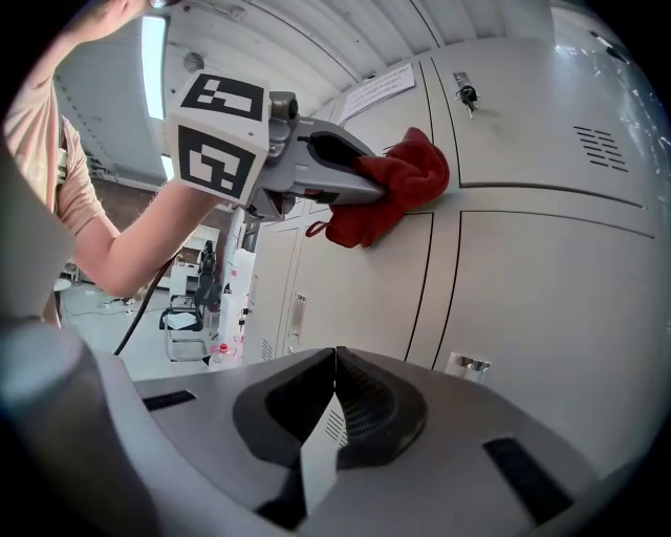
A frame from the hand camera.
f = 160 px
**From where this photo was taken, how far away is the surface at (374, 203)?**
0.170 m

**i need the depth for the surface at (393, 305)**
0.183 m

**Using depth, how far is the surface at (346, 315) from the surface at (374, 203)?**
0.157 m

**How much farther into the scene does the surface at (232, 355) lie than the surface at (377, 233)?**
0.925 m

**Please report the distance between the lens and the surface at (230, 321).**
1.332 m

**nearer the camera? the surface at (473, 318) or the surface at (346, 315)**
The surface at (473, 318)

